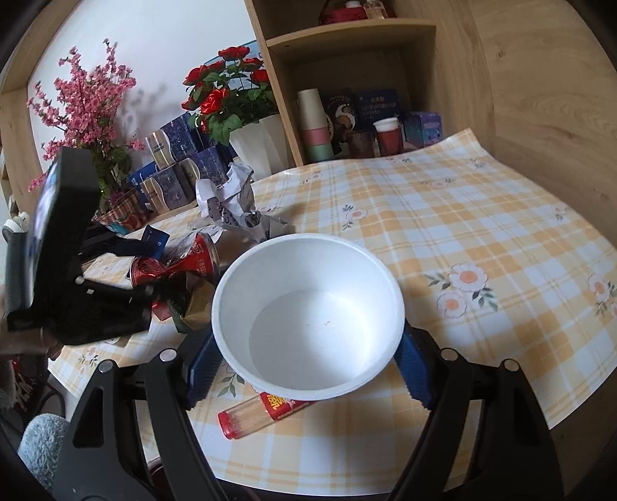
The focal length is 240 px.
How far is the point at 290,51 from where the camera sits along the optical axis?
469mm

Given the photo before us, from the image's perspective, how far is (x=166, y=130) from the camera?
68.2 centimetres

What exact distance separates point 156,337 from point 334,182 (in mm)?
401

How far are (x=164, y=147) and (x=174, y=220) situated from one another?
0.39 metres

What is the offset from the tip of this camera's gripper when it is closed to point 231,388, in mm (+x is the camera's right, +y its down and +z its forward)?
(-61, 73, 23)

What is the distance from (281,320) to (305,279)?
0.091 ft

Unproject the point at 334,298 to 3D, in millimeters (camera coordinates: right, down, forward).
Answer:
(15, 31, 139)

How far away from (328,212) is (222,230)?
15.7 centimetres

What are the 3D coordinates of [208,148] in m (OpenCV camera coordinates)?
(-0.360, -0.354, 0.747)

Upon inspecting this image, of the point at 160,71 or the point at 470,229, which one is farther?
the point at 160,71

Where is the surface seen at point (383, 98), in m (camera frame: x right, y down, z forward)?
(0.253, -0.501, 0.661)

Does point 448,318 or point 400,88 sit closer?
point 448,318

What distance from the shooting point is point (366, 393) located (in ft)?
0.42

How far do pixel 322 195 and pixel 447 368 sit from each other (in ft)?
1.23

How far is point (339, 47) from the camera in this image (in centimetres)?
51.3

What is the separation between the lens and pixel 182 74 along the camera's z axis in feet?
2.29

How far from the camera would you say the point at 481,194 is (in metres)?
0.29

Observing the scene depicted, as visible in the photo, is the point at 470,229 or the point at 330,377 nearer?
the point at 330,377

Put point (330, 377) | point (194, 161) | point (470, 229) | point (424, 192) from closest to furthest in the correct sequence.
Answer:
point (330, 377) → point (470, 229) → point (424, 192) → point (194, 161)

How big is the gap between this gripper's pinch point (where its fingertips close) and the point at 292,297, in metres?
0.02

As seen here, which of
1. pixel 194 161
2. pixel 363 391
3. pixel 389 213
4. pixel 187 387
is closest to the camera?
pixel 187 387

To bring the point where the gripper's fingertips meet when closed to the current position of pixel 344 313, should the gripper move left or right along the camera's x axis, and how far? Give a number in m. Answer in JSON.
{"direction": "right", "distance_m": 0.019}

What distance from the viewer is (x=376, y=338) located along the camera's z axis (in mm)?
111

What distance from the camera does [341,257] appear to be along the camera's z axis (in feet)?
0.42

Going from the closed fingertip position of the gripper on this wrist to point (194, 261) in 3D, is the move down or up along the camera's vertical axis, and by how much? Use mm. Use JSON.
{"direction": "up", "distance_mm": 23}

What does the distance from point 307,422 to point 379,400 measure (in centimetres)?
4.8

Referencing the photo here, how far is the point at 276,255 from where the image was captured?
0.422 feet
